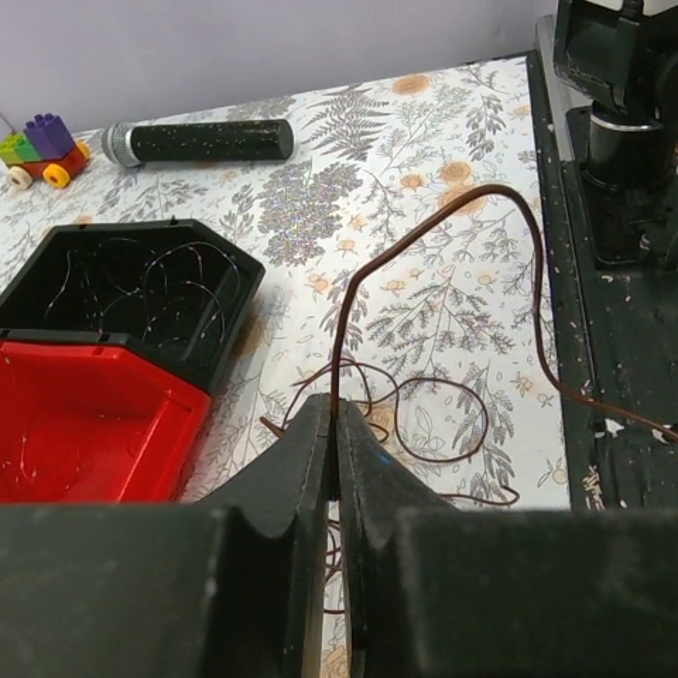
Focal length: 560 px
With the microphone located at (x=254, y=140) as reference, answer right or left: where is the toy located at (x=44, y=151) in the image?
left
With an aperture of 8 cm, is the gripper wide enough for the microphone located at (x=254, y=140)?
yes
